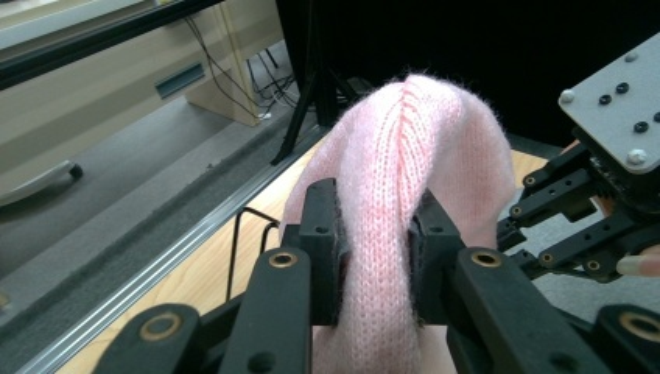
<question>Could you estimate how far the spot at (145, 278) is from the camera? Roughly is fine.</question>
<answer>1.1 metres</answer>
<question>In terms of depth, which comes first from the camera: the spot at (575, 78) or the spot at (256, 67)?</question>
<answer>the spot at (575, 78)</answer>
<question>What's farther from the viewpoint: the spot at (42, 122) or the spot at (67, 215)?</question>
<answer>the spot at (67, 215)</answer>
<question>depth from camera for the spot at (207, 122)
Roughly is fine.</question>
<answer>1.7 metres</answer>
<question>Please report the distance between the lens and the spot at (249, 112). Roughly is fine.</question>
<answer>1.6 metres</answer>
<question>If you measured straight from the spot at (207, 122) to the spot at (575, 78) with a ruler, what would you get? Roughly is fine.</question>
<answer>1.6 metres</answer>
